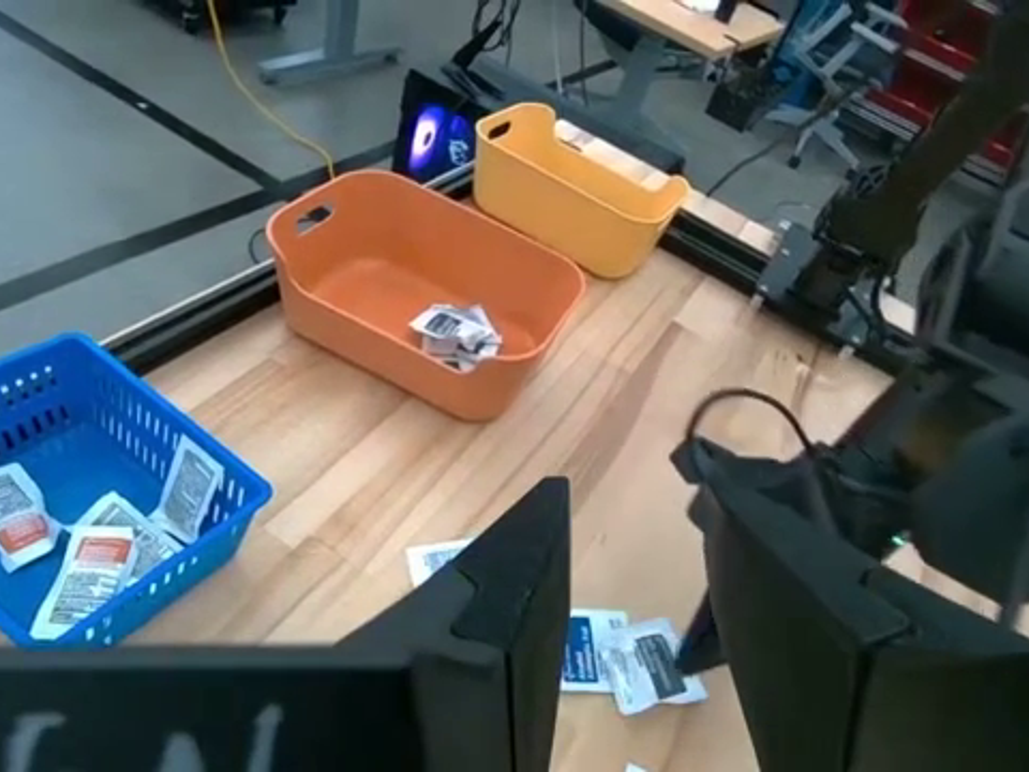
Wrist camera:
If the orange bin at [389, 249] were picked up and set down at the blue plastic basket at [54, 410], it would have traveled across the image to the left.
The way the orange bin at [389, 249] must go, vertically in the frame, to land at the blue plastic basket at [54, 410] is down.
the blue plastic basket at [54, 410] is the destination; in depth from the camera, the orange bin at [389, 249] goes closer
